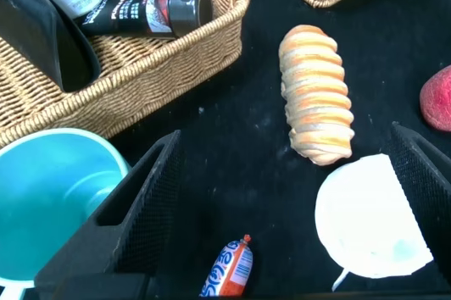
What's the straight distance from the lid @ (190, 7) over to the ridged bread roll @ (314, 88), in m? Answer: 0.133 m
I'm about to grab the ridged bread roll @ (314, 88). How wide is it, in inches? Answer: 2.3 in
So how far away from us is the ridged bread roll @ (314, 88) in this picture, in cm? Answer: 24.5 cm
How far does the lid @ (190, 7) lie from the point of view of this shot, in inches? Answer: 9.6 in
